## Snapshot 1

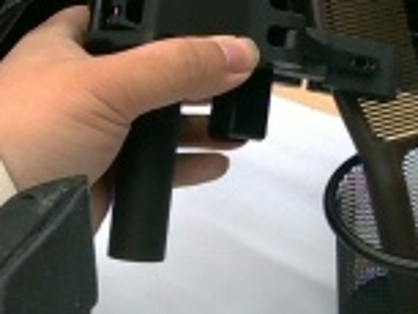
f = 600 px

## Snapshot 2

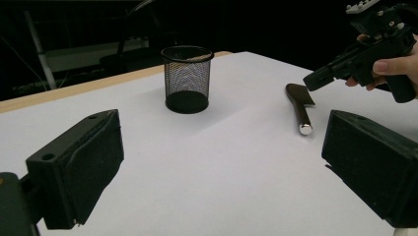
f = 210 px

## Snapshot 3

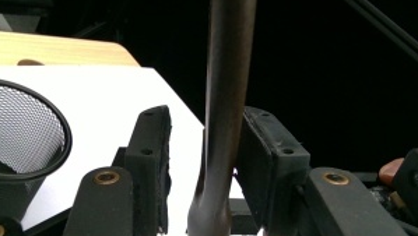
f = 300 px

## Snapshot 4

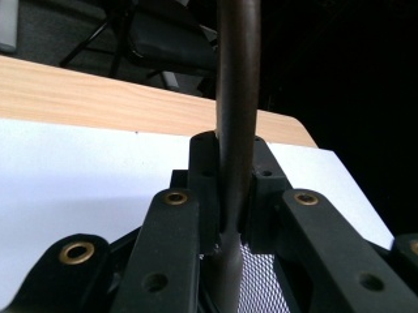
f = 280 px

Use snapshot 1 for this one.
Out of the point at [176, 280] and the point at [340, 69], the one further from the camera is the point at [176, 280].
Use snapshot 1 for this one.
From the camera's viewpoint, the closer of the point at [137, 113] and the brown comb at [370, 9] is the point at [137, 113].
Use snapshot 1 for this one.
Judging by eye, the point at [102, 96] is 20 centimeters from the camera.
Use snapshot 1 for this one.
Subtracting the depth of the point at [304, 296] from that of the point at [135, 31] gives -13 centimeters.
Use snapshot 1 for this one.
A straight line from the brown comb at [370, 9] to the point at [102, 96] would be 14 centimeters long.
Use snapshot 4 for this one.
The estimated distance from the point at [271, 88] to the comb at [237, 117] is 131 centimeters.
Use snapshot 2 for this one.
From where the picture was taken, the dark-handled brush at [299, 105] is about 40 centimeters away.
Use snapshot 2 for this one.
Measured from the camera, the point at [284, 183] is 26 centimeters away.
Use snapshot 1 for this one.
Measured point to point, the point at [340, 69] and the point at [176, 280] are 18 centimeters apart.
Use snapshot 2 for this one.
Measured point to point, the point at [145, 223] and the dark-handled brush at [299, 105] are 33 centimeters apart.
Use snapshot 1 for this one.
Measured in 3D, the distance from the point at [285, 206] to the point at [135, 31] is 23 centimeters.
